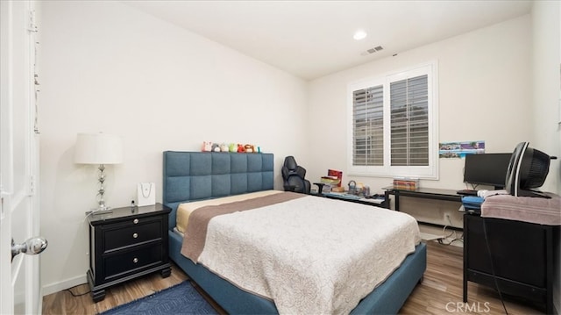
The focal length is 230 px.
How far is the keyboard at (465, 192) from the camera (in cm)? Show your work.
Opposite edges: (456, 192), (477, 192)
Real size ~ 25.8 cm
Apparent size = 477 - 456 = 21 px
Depth = focal length * real size / apparent size = 230 * 25.8 / 21 = 282.6 cm
